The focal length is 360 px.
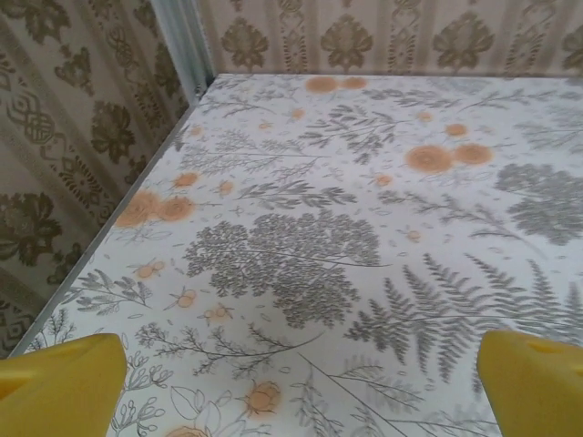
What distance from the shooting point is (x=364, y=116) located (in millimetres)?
391

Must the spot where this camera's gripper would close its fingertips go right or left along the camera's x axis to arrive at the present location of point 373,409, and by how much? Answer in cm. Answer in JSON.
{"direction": "right", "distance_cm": 4.4}

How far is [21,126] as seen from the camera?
0.979ft

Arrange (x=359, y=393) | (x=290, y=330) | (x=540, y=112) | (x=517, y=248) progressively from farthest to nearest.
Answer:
(x=540, y=112)
(x=517, y=248)
(x=290, y=330)
(x=359, y=393)

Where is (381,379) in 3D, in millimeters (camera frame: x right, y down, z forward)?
(53, 97, 214)

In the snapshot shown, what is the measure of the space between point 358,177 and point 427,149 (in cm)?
7.7

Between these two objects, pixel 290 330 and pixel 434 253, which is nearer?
pixel 290 330

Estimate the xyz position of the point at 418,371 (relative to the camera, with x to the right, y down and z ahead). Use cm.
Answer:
(7.6, 9.3, 21.5)

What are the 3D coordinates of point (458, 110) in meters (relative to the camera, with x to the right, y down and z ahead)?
(0.177, -0.117, 0.379)

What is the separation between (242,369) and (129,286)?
118 mm

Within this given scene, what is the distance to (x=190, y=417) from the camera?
21.2 cm

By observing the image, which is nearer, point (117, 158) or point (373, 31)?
point (117, 158)

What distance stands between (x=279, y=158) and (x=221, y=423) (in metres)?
0.238

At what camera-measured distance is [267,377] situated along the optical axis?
22.2cm

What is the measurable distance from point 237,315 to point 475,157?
0.257 m

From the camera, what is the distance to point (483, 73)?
1.477ft

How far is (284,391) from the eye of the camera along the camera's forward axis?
21.6 centimetres

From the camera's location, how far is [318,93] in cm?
43.2

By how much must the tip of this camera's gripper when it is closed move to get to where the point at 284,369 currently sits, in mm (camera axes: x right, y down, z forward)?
(-8, 61, 131)

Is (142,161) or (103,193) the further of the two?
(142,161)

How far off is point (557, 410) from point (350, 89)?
0.412 metres

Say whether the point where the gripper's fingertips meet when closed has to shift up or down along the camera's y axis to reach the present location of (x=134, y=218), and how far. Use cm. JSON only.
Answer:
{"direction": "up", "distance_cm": 3.4}

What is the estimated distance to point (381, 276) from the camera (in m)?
0.260

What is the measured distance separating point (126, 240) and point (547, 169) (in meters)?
0.377

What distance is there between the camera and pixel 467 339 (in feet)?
0.735

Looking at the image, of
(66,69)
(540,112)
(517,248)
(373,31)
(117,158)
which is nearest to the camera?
(517,248)

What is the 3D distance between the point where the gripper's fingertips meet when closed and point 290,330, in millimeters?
153
